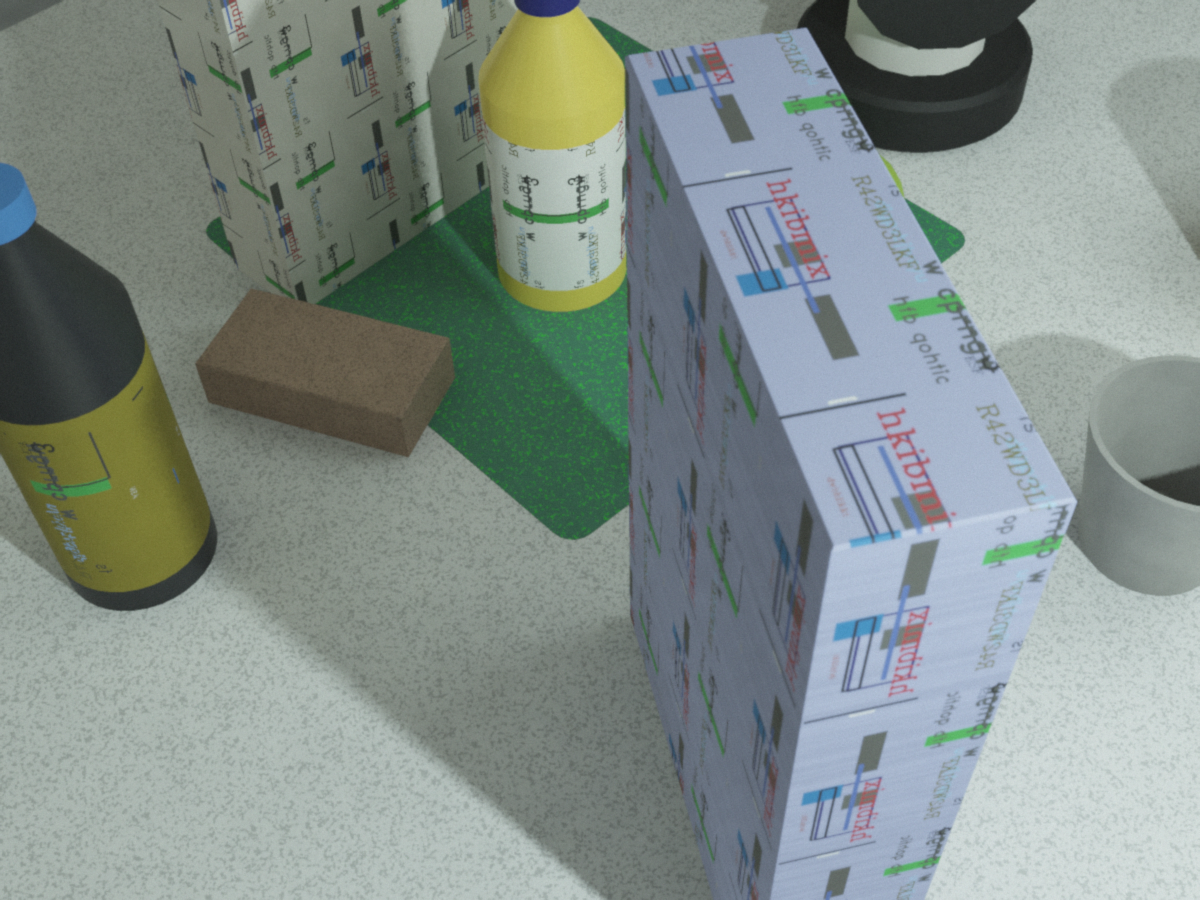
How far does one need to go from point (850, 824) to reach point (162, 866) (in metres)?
0.289

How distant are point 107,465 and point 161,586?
0.083 meters

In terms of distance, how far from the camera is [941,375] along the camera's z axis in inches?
12.51

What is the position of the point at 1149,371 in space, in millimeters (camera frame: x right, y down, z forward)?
(235, -34, 608)

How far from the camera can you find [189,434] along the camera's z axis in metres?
0.689

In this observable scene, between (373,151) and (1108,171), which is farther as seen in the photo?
(1108,171)

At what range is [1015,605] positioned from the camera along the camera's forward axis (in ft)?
1.057

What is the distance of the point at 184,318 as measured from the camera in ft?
2.432

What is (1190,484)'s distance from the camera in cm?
63.8

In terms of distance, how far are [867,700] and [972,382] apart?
0.081 metres

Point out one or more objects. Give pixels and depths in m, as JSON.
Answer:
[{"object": "box", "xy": [813, 482], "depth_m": 0.299}]

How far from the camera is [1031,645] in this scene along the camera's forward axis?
0.603m

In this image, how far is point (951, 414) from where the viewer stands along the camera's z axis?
31.0cm

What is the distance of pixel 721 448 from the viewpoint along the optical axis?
37.2 cm

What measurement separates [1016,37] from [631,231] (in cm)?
48.3

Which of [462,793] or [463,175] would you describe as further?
[463,175]

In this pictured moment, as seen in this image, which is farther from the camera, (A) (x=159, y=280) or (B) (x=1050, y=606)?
(A) (x=159, y=280)

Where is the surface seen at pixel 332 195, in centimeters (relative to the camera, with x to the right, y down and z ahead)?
(-13.4, -12.7, 71.2)
